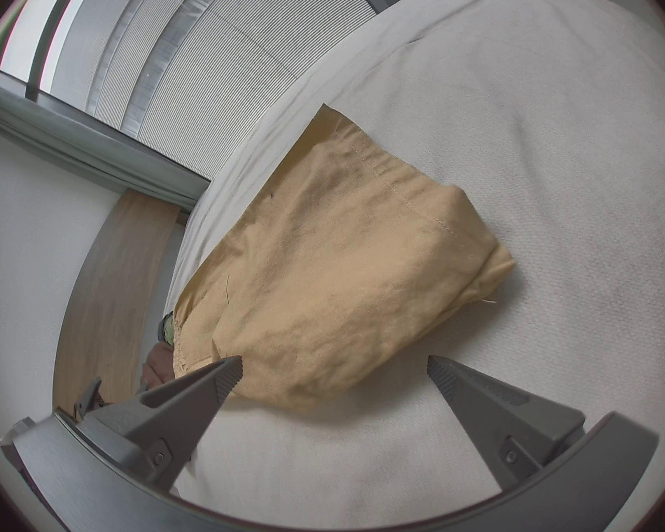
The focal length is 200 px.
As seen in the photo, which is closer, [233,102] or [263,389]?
[263,389]

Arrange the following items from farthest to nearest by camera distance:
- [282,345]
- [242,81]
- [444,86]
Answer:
1. [242,81]
2. [444,86]
3. [282,345]

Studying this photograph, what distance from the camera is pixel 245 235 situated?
0.277 meters

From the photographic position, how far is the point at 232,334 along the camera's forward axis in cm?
13.9

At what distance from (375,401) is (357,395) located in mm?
14

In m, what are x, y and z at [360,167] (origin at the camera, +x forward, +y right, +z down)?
(0.151, 0.022, -0.079)

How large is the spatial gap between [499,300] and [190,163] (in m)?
1.434

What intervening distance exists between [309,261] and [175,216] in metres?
1.367

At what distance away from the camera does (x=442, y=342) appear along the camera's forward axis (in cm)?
9.8

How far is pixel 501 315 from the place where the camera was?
81 mm

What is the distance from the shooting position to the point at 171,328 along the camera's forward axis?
416 mm

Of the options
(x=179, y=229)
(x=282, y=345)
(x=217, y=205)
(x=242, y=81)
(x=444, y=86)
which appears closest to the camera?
(x=282, y=345)

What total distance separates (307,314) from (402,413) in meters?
0.081

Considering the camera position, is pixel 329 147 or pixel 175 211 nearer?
pixel 329 147

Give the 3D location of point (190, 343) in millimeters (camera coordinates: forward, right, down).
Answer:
(255, -213, 118)

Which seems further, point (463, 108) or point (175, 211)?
point (175, 211)

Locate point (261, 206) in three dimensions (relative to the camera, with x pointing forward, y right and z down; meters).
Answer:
(0.264, -0.098, -0.082)

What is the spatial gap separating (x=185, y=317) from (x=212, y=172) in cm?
110.5

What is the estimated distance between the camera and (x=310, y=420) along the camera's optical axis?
0.137 m

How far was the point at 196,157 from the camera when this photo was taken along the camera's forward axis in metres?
0.952

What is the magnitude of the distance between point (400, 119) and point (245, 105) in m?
1.076

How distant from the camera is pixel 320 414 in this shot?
13.4cm

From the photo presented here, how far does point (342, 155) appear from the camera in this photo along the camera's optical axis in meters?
0.169
